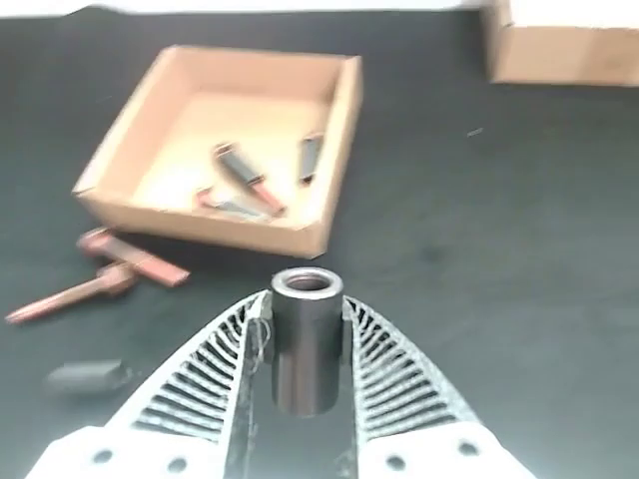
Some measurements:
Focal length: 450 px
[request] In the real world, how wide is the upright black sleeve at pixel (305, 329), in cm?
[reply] 1.9 centimetres
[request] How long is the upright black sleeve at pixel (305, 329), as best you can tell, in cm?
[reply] 4.1 centimetres
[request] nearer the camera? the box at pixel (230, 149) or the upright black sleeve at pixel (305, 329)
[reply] the upright black sleeve
